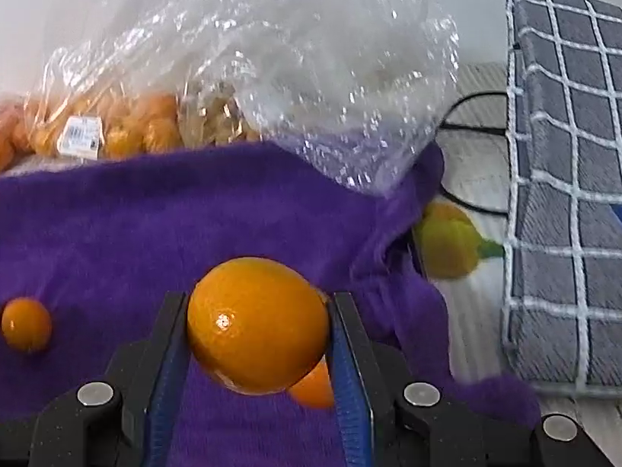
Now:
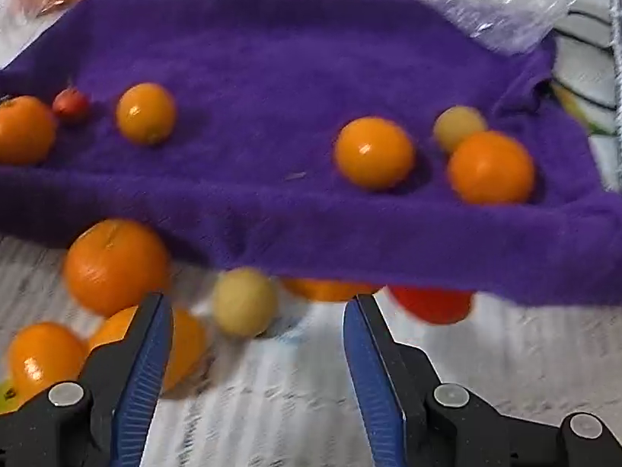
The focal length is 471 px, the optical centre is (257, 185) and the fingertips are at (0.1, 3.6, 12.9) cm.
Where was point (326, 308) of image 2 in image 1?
out of view
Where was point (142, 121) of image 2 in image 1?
[21, 335]
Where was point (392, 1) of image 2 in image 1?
[256, 151]
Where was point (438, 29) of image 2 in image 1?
[304, 173]
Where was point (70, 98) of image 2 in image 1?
out of view
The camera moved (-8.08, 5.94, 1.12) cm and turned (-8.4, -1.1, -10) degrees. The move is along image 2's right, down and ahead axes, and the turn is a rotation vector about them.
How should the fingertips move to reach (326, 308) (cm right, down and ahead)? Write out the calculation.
In image 1: out of view, so can't triangulate
Estimated depth ≈ 17.7 cm
Right of the camera ≈ 2.7 cm
Down from the camera ≈ 4.8 cm
Offset = (right, down, depth) - fingertips = (2.7, 4.8, 17.7) - (0.1, 3.6, 12.9) = (2.6, 1.2, 4.8) cm
Between the fingers? no
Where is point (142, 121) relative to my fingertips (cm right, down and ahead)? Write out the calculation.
In image 1: (21, 335)
Lens distortion: too large to triangulate
Estimated depth ≈ 23.3 cm
Right of the camera = (x - centre x) · depth / focal length = (142 - 257) · 23.3 / 471 = -5.7 cm
Down from the camera = (y - centre y) · depth / focal length = (121 - 185) · 23.3 / 471 = -3.2 cm
Offset = (right, down, depth) - fingertips = (-5.7, -3.2, 23.3) - (0.1, 3.6, 12.9) = (-5.8, -6.8, 10.4) cm
Between the fingers? no
